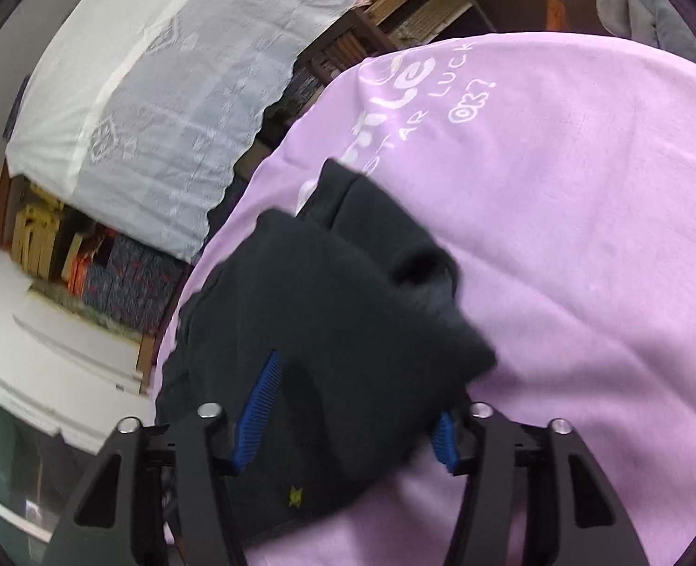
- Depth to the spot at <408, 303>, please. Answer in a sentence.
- The spot at <408, 303> sits 11.5cm from the camera.
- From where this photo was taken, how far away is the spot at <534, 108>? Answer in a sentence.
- From the viewpoint of this photo, the spot at <534, 108> is 12.2cm away.
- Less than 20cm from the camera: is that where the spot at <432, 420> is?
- yes
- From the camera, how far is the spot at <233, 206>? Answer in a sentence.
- The camera's distance to the spot at <233, 206> comes out to 111.6cm.
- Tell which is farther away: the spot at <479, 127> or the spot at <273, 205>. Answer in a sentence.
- Looking at the spot at <479, 127> and the spot at <273, 205>, the one further back is the spot at <273, 205>.
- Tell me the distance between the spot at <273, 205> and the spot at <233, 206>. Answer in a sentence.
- The distance separating the spot at <273, 205> and the spot at <233, 206> is roughly 87.8cm.
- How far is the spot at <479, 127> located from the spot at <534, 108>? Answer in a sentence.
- The spot at <479, 127> and the spot at <534, 108> sit about 4.1cm from each other.
